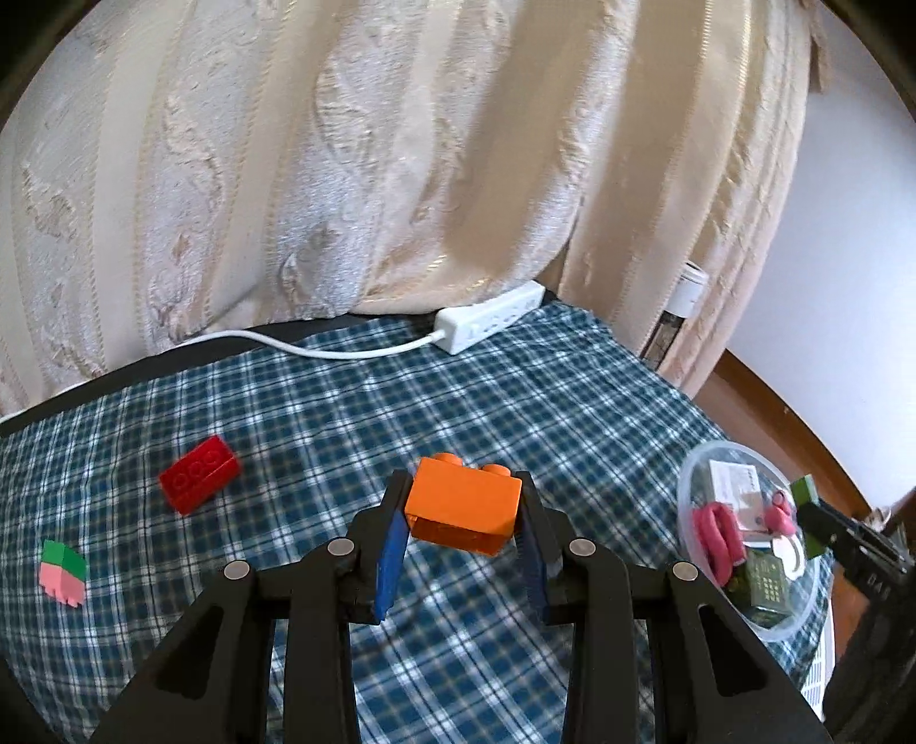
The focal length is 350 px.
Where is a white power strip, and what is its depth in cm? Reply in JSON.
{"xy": [487, 324], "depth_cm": 39.8}
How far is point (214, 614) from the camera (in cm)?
4.9
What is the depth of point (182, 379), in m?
0.280
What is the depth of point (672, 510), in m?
0.264
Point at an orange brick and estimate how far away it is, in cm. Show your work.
Position in the image: (461, 504)
Edge pixels: (410, 491), (516, 516)
Size in the image = √((516 − 410)² + (516 − 491)²) = 109 px
Real size ≈ 3.1 cm
Distance = focal length × real size ÷ size in the image = 350 × 3.1 ÷ 109 = 10.0 cm
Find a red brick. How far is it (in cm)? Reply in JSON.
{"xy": [198, 481], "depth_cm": 19.2}
